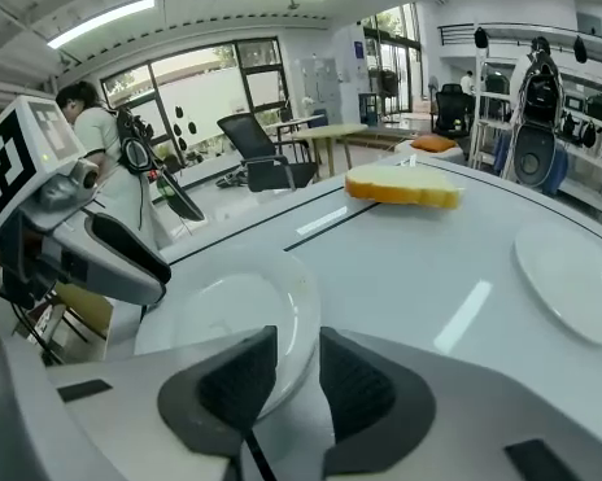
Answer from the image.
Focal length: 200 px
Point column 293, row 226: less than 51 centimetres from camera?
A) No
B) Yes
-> B) Yes
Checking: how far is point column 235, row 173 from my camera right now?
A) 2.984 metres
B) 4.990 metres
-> A) 2.984 metres
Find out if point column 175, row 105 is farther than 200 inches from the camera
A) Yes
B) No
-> B) No
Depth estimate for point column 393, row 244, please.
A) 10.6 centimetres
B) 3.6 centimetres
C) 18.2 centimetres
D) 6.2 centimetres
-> C) 18.2 centimetres
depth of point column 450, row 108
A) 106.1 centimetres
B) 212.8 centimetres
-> B) 212.8 centimetres
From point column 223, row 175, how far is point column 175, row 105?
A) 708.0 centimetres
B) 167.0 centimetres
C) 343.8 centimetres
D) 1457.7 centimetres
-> B) 167.0 centimetres
